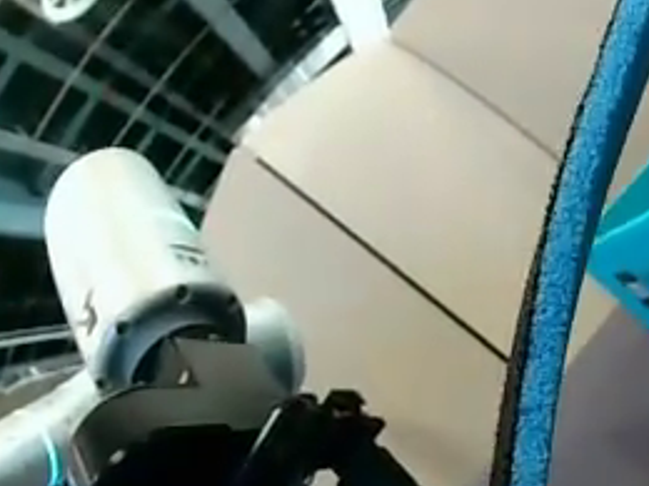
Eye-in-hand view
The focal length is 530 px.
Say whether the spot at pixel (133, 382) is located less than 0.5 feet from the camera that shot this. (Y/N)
N
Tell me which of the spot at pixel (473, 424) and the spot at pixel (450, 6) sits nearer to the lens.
the spot at pixel (473, 424)
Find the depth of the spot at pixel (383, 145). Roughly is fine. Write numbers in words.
six feet
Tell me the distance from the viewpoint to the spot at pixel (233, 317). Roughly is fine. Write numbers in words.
one foot
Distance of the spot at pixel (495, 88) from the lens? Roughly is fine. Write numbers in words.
six feet
